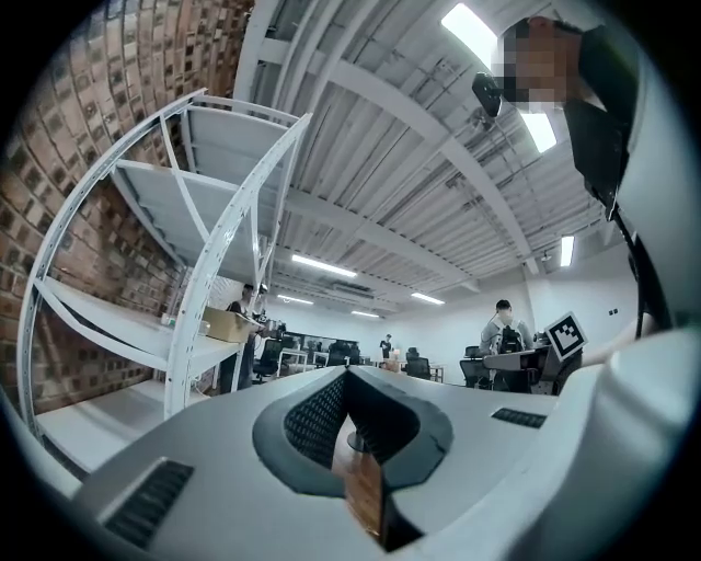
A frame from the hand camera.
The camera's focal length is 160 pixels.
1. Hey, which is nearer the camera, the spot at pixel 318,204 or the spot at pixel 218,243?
The spot at pixel 218,243
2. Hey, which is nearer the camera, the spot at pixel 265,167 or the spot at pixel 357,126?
The spot at pixel 265,167
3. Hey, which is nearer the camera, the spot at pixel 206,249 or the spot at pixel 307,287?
The spot at pixel 206,249
